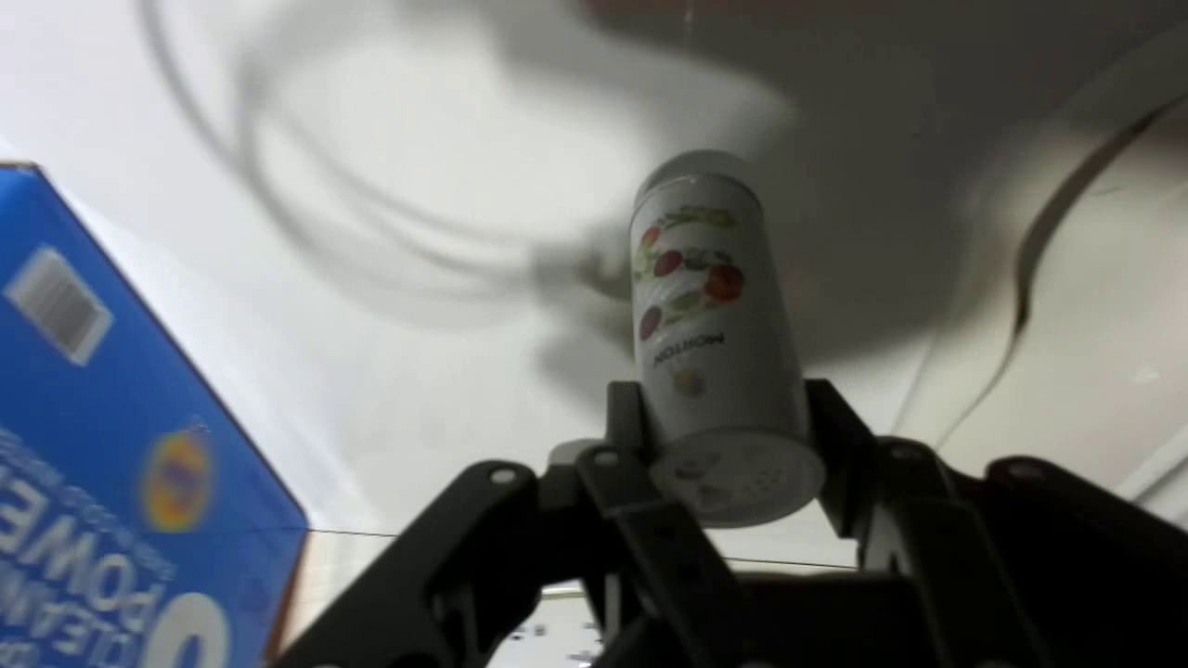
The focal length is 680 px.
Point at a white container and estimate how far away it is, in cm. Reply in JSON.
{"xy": [740, 467], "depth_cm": 14.4}
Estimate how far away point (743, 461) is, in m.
0.143
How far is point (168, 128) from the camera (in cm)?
23.4
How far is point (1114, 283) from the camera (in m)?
0.247
